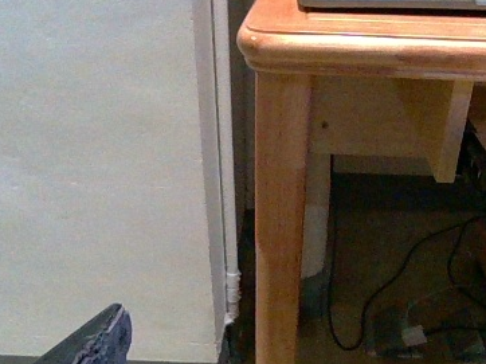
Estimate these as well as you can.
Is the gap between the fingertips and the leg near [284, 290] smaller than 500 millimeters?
yes
